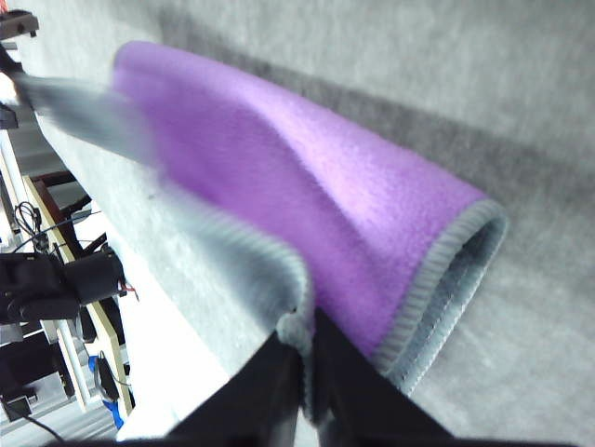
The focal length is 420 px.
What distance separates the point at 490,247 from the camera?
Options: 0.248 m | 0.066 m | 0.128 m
0.128 m
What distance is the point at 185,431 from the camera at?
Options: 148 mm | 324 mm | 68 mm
68 mm
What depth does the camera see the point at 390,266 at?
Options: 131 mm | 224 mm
131 mm
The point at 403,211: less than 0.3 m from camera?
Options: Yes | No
Yes
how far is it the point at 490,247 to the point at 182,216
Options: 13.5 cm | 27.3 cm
13.5 cm
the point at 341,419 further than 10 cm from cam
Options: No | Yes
No
